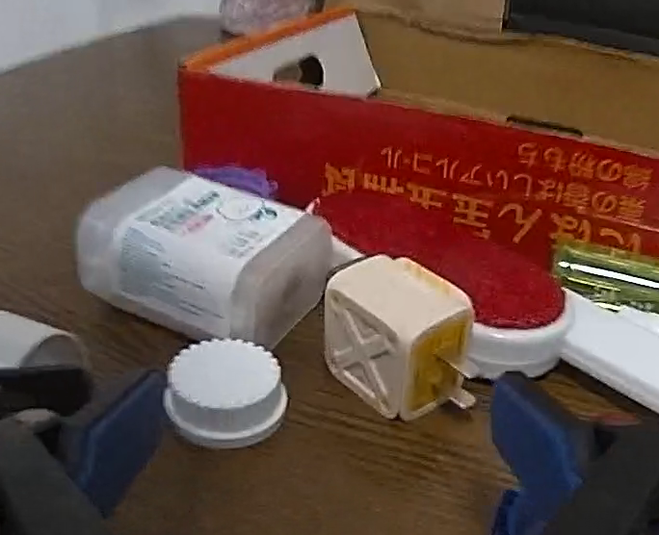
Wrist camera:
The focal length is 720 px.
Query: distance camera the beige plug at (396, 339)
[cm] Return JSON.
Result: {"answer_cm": 22.5}
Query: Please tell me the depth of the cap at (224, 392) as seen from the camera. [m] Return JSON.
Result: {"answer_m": 0.229}
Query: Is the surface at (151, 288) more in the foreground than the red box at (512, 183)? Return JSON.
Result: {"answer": true}
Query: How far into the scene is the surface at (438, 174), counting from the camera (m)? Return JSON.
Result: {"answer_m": 0.324}
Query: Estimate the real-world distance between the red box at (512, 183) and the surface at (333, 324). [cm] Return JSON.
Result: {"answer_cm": 11.5}
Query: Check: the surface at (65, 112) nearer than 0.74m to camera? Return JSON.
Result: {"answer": true}
